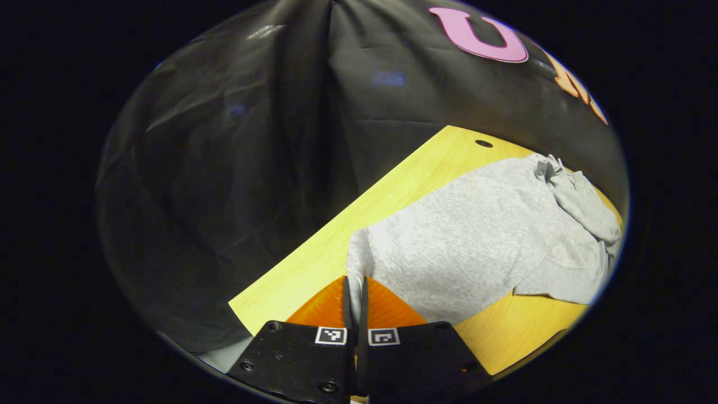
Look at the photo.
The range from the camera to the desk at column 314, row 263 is 164 millimetres.
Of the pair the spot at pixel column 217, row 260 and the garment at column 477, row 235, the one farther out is the spot at pixel column 217, row 260.
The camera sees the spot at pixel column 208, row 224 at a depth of 320 millimetres.
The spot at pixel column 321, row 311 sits 85 millimetres from the camera.
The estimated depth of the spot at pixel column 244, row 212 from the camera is 386 millimetres.
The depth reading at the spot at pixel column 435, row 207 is 204 millimetres.
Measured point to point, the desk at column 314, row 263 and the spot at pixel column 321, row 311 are 83 millimetres apart.
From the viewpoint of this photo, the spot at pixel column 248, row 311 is 117 millimetres away.
